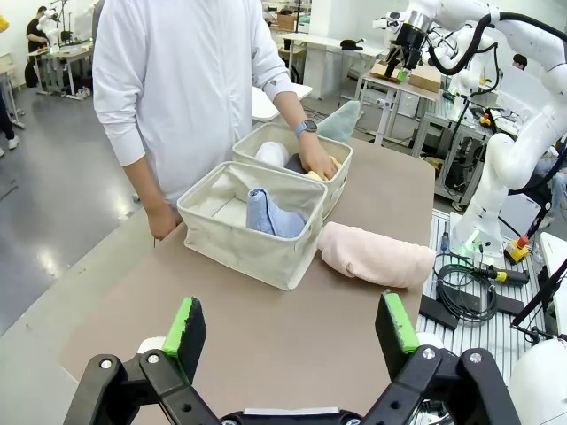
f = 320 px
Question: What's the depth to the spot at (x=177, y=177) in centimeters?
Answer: It's about 82.0 centimetres away.

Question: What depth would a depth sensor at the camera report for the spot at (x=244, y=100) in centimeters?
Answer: Approximately 85.5 centimetres.

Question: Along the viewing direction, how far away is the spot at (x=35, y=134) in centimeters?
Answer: 292.9 centimetres.

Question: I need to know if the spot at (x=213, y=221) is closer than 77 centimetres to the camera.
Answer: yes

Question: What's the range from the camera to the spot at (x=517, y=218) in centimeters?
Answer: About 195.0 centimetres from the camera.

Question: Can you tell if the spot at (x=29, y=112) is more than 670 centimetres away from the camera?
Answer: no

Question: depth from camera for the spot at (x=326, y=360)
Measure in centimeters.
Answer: Its depth is about 53.9 centimetres.

